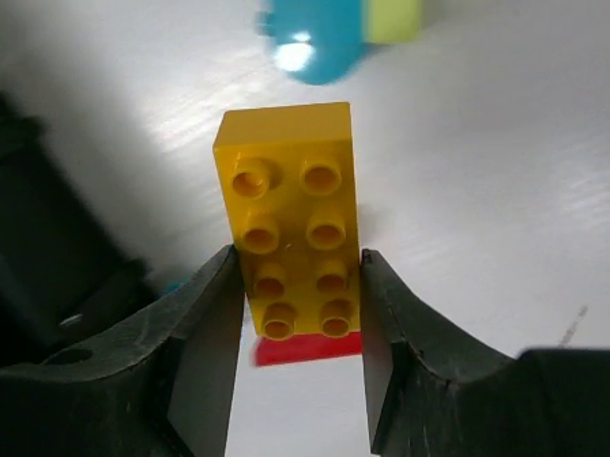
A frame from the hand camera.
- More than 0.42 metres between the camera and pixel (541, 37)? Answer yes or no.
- No.
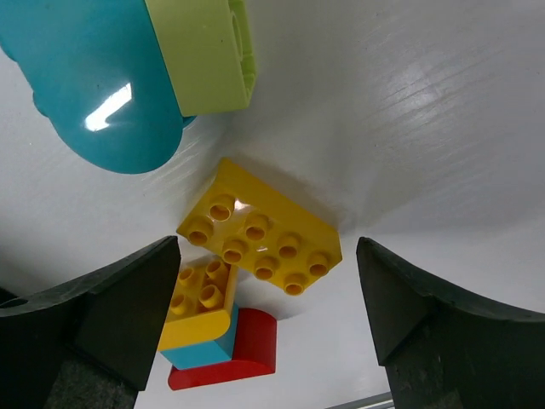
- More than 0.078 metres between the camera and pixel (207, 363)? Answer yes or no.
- Yes.
